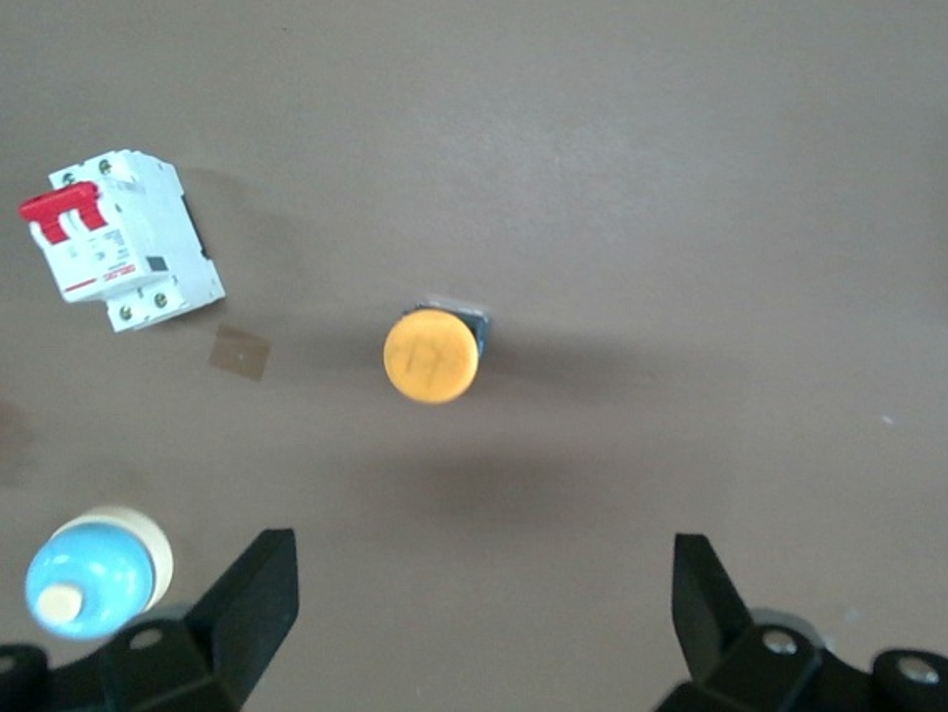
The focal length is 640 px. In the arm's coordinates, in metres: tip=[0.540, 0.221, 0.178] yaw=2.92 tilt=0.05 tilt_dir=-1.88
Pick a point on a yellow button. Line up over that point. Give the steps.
Yellow button: pixel (432, 348)
Going straight down, the gripper lands at: (509, 404)
Error right in the picture ~ -0.030 m
Error up in the picture ~ 0.040 m
Picture right, in the arm's axes = (cos(yaw), sin(yaw)) = (cos(2.92), sin(2.92)) = (-0.976, 0.220)
Picture up, in the arm's axes = (-sin(yaw), cos(yaw)) = (-0.220, -0.976)
Move = error right * picture right + error up * picture up = -0.030 * (-0.976, 0.220) + 0.040 * (-0.220, -0.976) = (0.020, -0.046) m
Goal = tip + move = (0.540, 0.221) + (0.020, -0.046) = (0.560, 0.175) m
Distance to move = sqrt(0.020**2 + (-0.046)**2) = 0.050 m
Lined up before moving (within 0.02 m)? 0.050 >= 0.02, so no
